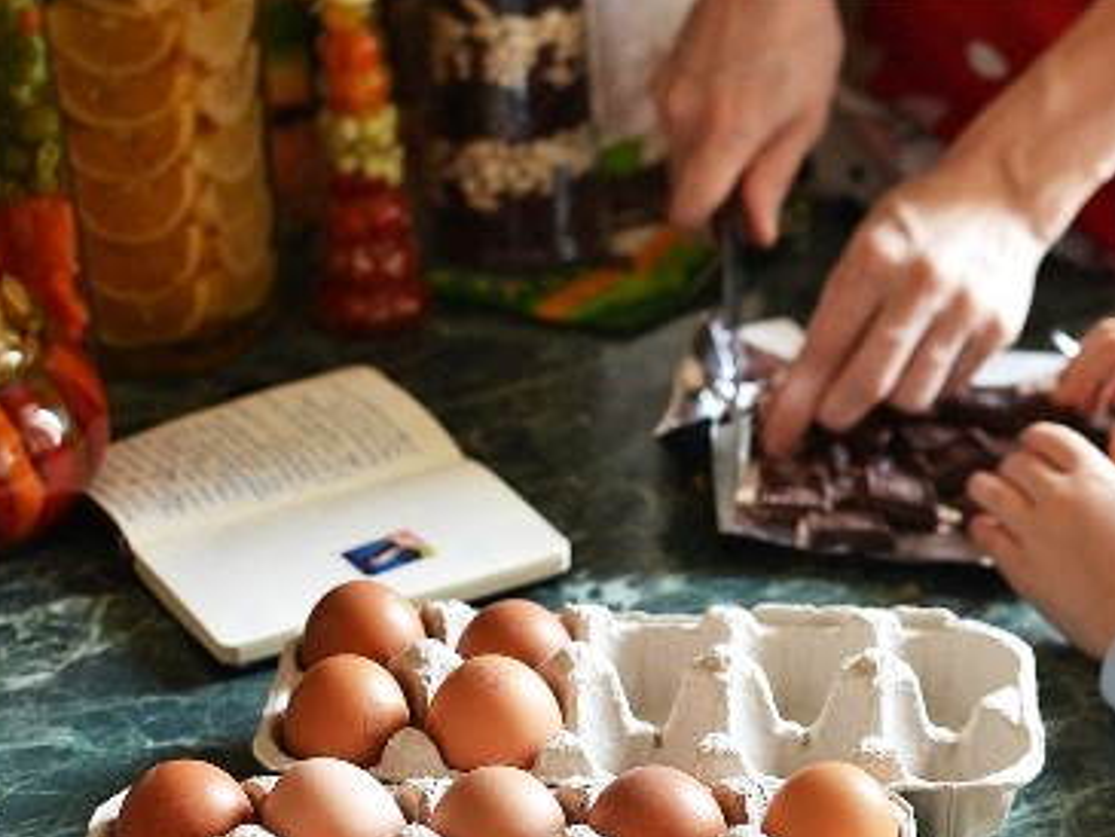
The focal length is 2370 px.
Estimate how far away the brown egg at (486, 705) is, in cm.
115.2
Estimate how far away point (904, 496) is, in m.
1.437
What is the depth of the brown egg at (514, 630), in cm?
122.9
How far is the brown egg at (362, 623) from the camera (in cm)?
123.3
